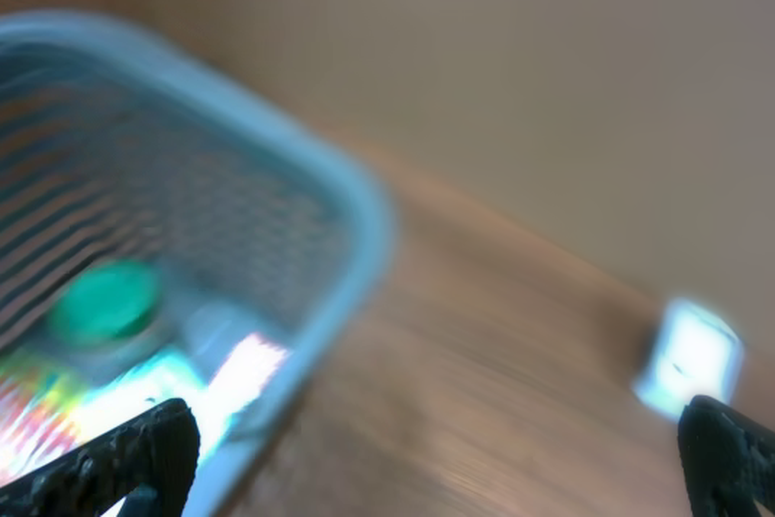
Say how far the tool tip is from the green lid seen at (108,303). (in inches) approx. 15.7 in
